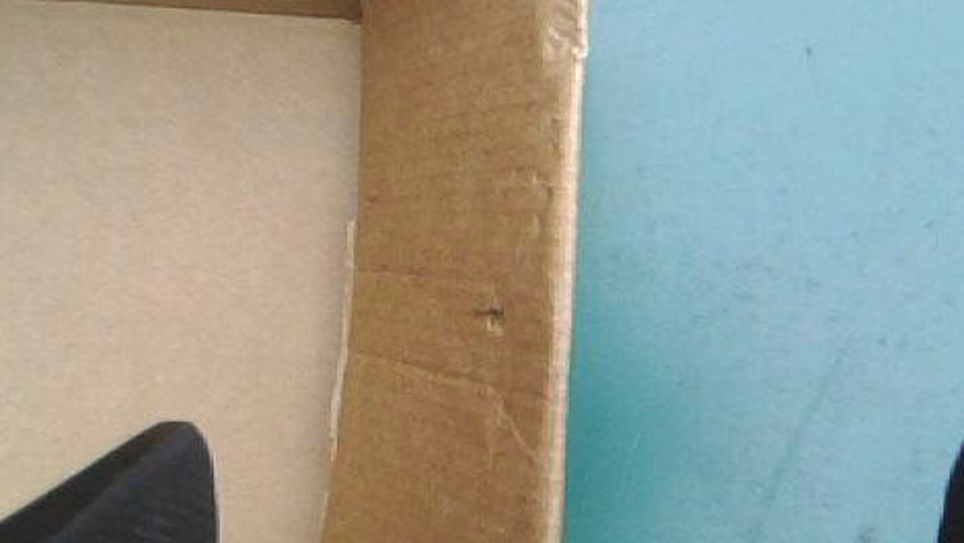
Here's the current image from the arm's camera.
Across and up/down, how far is the brown cardboard box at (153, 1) from where the TCP is pointing (centimeters)?
Answer:
Move 12.0 centimeters left and 3.2 centimeters up to align with the brown cardboard box.
Is the brown cardboard box beyond where the jaws end up after a 30 centimeters advance along their pointing direction? (Y/N)
Answer:
N
